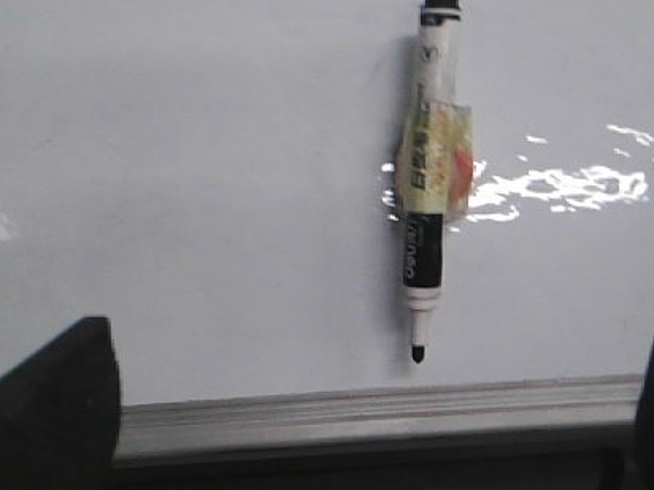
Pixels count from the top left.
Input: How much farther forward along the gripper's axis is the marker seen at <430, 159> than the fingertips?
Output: 16.3 centimetres
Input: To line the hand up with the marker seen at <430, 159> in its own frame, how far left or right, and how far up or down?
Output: Right: 2.0 centimetres and down: 2.7 centimetres
